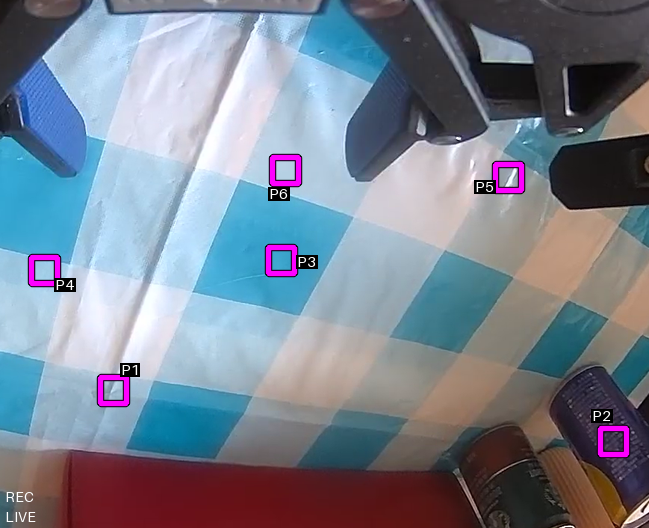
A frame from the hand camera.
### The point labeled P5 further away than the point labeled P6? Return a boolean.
True

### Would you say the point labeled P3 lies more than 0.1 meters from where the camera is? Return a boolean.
True

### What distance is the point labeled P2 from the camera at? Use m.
0.322

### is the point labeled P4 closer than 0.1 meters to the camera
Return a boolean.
False

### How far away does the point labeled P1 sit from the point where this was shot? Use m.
0.258

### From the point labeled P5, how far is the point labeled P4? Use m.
0.217

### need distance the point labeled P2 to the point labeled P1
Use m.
0.312

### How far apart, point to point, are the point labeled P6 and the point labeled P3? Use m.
0.043

